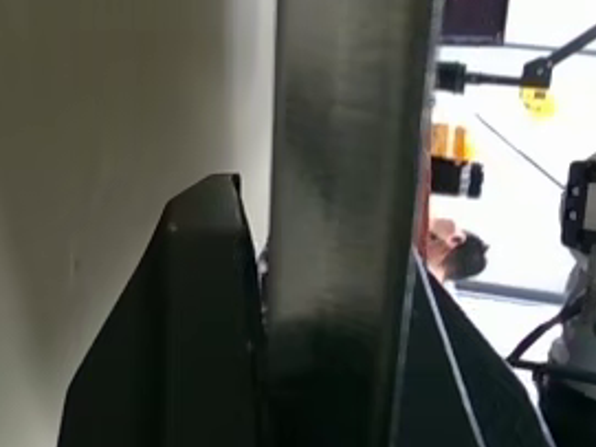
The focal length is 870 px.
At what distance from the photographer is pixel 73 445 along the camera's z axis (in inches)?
2.54

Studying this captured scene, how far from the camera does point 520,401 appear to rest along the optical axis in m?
0.073

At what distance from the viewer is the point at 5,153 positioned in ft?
0.307

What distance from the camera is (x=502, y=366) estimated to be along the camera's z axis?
7.6cm

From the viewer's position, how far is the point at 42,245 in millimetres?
104

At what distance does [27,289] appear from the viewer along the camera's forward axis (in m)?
0.103

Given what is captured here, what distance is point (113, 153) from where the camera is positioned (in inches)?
4.57

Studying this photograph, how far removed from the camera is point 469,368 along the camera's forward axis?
0.246ft

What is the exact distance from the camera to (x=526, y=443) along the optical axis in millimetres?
70
